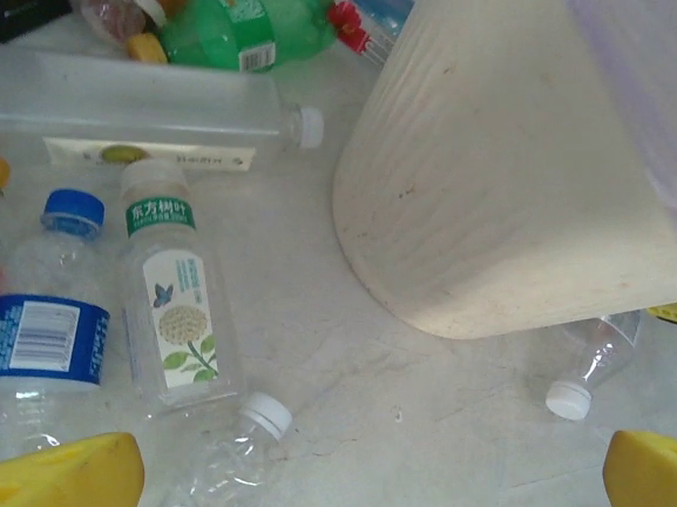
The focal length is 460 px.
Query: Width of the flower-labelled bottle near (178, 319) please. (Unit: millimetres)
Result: 52
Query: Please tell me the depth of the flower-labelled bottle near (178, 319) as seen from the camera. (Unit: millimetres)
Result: 246
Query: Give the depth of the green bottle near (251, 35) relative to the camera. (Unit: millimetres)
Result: 326
